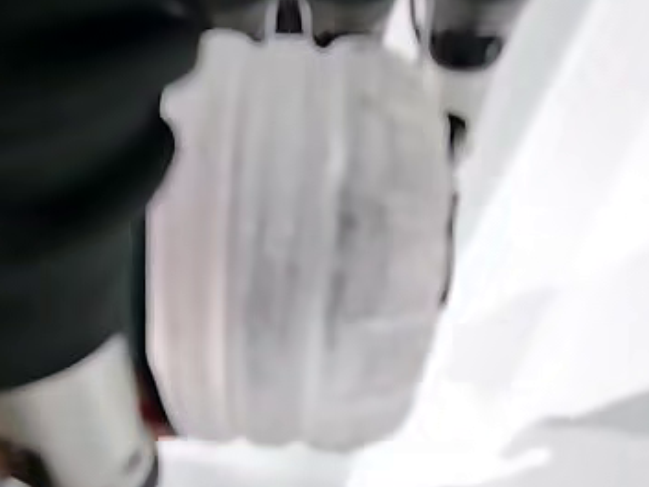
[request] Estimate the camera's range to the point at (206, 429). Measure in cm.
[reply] 9.8
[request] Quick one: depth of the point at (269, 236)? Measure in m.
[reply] 0.092
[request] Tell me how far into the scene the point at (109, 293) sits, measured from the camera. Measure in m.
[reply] 0.066
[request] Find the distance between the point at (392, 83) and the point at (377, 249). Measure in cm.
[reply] 2.7
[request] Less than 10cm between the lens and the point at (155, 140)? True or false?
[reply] True
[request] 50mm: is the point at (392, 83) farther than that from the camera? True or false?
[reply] True
